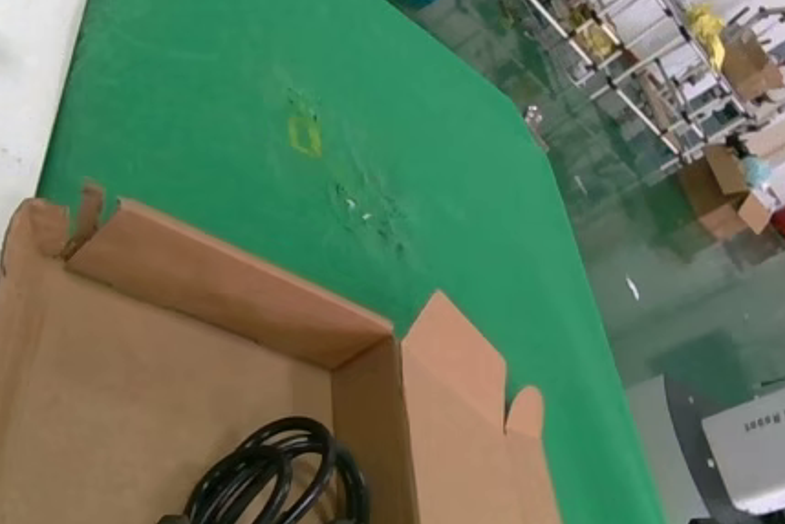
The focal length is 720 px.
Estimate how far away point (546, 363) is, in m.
0.642
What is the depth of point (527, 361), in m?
0.623
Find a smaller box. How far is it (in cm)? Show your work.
Location: (723, 202)
Endpoints: (698, 159), (743, 230)
Span in the image = √((743 − 698)² + (230 − 159)²) = 84 px
Actual span ≈ 59.9 cm
Distance from the camera = focal length × actual span ÷ span in the image = 720 × 59.9 ÷ 84 = 513.4 cm
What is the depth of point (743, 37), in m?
4.759
